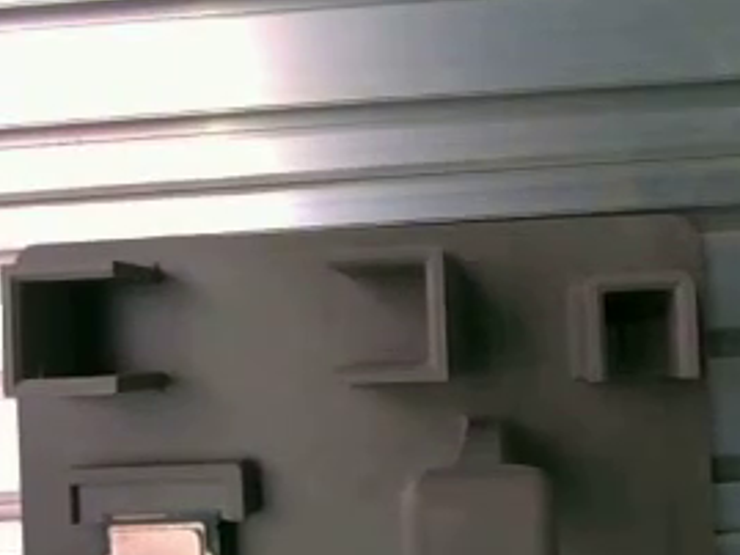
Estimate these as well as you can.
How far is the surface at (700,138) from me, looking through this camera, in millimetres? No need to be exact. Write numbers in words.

three hundred forty millimetres

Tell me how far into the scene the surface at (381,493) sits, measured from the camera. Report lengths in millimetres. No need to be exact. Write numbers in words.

three hundred forty-one millimetres

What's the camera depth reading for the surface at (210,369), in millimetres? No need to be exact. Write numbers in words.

three hundred fifty millimetres

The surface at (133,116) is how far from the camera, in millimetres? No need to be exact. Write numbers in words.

three hundred sixty-four millimetres

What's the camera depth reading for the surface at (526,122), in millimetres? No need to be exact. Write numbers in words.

three hundred forty-seven millimetres

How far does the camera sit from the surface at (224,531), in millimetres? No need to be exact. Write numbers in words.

three hundred thirty-nine millimetres

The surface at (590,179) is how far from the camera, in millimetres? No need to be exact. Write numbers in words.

three hundred forty-four millimetres

